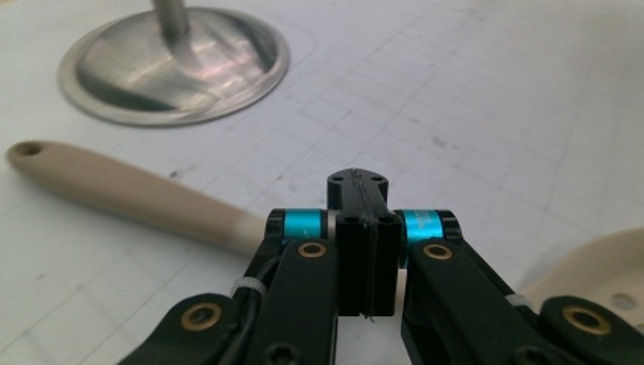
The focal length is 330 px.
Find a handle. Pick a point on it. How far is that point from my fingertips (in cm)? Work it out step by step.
Where the fingertips would meet: pixel (350, 204), depth: about 11.4 cm
Handle: pixel (101, 181), depth: about 13.9 cm
Ahead = object depth - fingertip depth = 13.9 - 11.4 = 2.5 cm
Right of the fingertips: about -10.4 cm
Down from the fingertips: about -0.8 cm
Straight-line distance = sqrt(ahead^2 + right^2 + down^2) = sqrt(2.5^2 + (-10.4)^2 + (-0.8)^2) = 10.7 cm
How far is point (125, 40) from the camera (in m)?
0.230
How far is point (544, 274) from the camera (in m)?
0.139
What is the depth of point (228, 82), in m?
0.209
